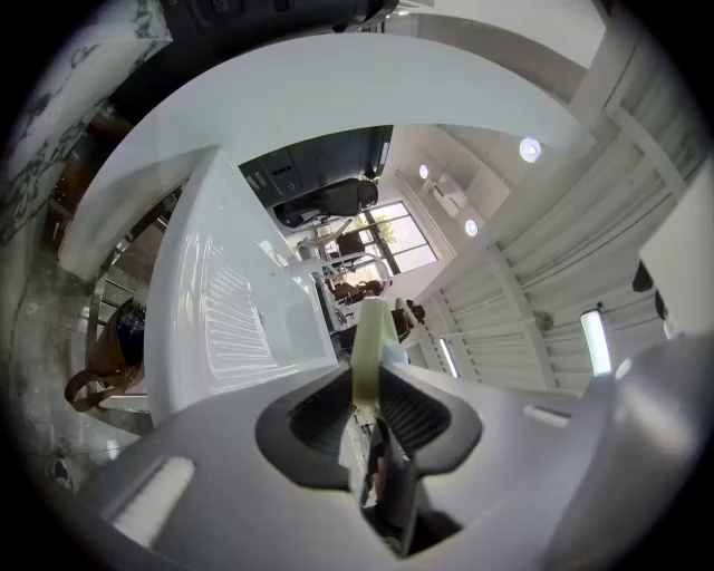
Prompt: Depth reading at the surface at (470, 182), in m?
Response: About 4.33 m

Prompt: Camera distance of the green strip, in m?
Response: About 0.11 m

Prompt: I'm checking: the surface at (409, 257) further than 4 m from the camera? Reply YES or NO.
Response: YES

